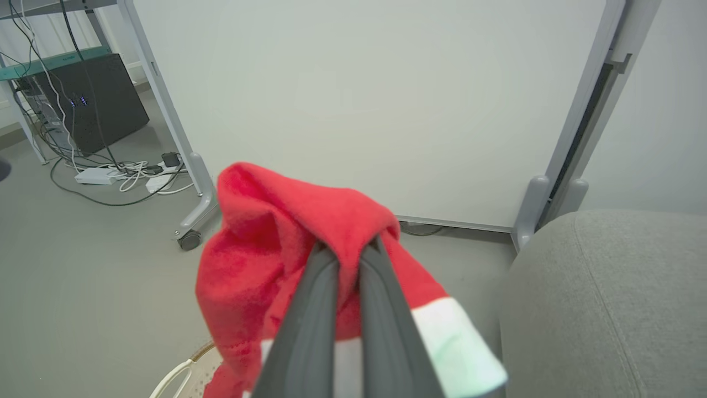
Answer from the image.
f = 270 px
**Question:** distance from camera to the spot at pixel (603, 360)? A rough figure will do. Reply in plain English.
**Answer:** Measured from the camera, the spot at pixel (603, 360) is 22 centimetres away.

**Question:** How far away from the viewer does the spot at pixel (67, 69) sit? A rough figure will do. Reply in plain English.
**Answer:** The spot at pixel (67, 69) appears at a camera distance of 122 centimetres.

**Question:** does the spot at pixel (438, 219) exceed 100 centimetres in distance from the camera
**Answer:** No.

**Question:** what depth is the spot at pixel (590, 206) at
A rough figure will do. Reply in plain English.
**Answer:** Seen from the camera, the spot at pixel (590, 206) lies at a depth of 61 centimetres.

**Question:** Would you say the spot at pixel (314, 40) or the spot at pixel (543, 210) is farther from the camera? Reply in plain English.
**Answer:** In this photo, of the spot at pixel (314, 40) and the spot at pixel (543, 210), the more distant one is the spot at pixel (543, 210).

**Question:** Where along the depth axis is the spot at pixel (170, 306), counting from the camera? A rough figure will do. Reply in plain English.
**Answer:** The camera depth at the spot at pixel (170, 306) is 66 centimetres.

